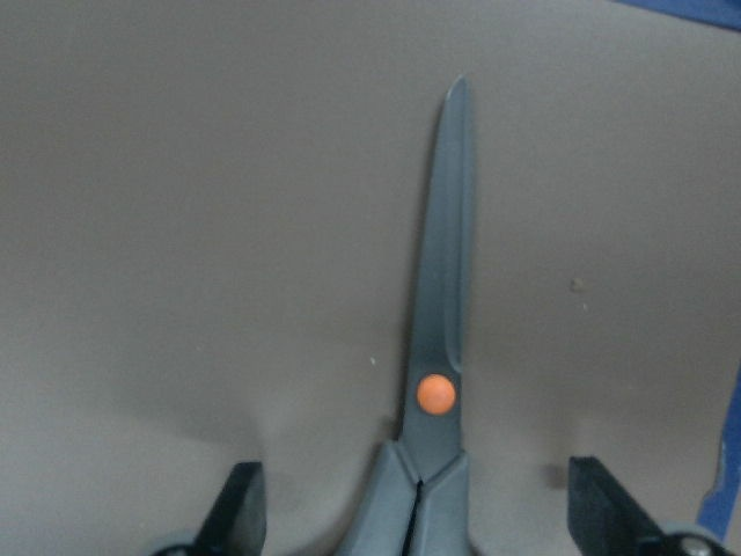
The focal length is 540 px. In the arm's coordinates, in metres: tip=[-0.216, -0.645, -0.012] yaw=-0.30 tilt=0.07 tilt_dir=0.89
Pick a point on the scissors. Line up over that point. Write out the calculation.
Scissors: at (439, 335)
Going straight down, the gripper lands at: (413, 473)
Error right in the picture ~ 0.007 m
Error up in the picture ~ 0.043 m
Picture right, in the arm's axes = (cos(yaw), sin(yaw)) = (cos(-0.30), sin(-0.30)) = (0.955, -0.296)
Picture up, in the arm's axes = (-sin(yaw), cos(yaw)) = (0.296, 0.955)
Move = error right * picture right + error up * picture up = 0.007 * (0.955, -0.296) + 0.043 * (0.296, 0.955) = (0.019, 0.039) m
Target = tip + move = (-0.216, -0.645) + (0.019, 0.039) = (-0.197, -0.606) m
Distance to move = sqrt(0.019**2 + 0.039**2) = 0.043 m
Already lined up (within 0.02 m)? 0.043 >= 0.02, so no
